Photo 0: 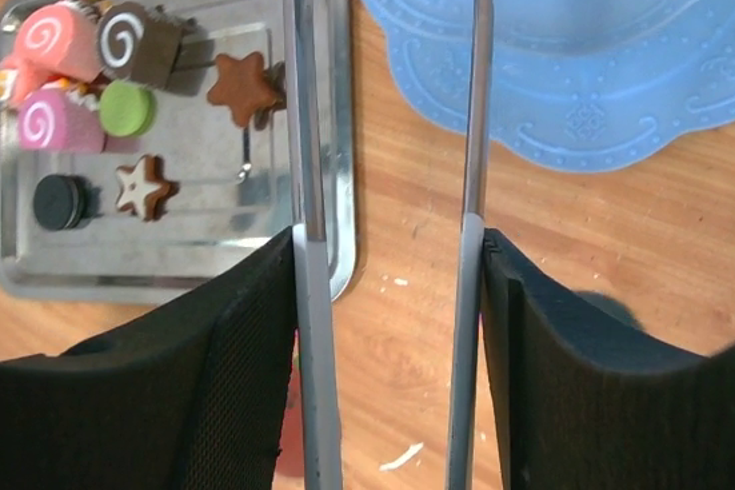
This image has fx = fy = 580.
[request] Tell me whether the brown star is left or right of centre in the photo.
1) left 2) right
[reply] 1)
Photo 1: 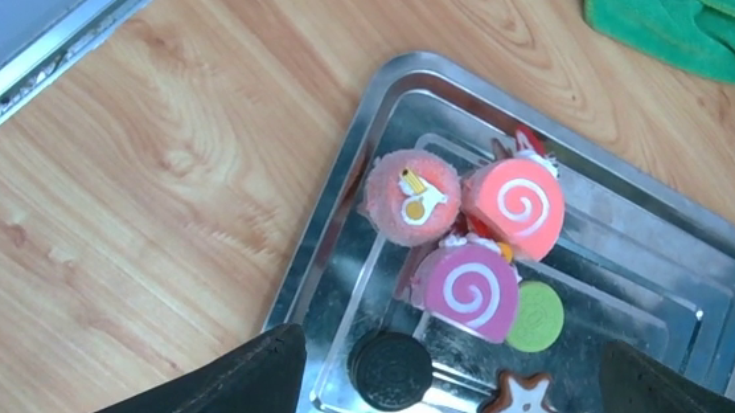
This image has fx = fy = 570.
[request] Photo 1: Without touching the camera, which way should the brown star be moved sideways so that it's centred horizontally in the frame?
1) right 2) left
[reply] 2)
